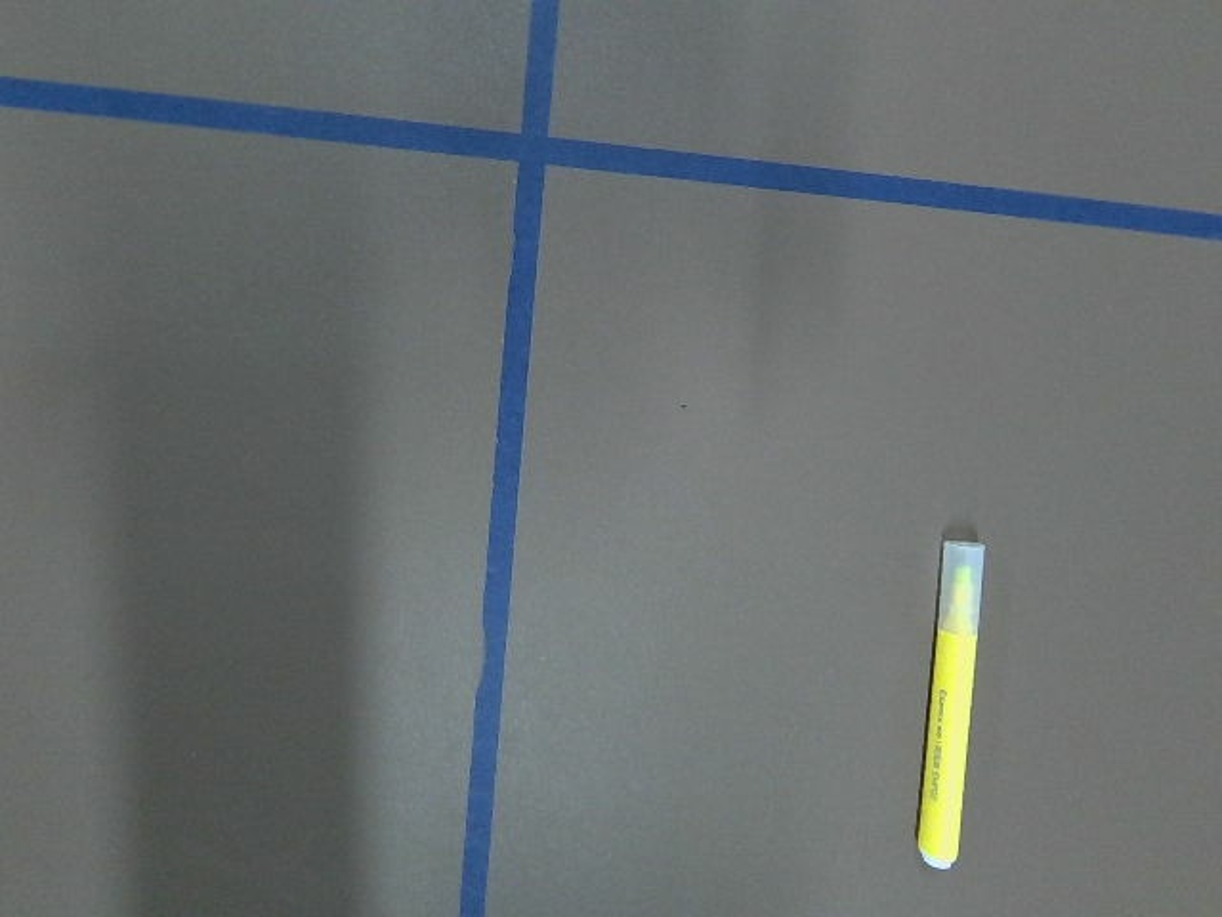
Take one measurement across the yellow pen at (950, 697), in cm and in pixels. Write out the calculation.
True span ≈ 13.7 cm
Endpoints: (936, 867), (964, 542)
Apparent span = √((964 − 936)² + (867 − 542)²) = 326 px
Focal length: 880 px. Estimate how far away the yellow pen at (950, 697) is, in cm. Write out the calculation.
Depth = focal length × true span ÷ apparent span = 880 × 13.7 ÷ 326 = 37.0 cm
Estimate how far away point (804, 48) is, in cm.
33.4
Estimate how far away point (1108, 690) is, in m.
0.372
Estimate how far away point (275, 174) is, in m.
0.320
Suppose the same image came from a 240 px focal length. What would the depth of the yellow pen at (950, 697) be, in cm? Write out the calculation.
Depth = focal length × true span ÷ apparent span = 240 × 13.7 ÷ 326 = 10.1 cm
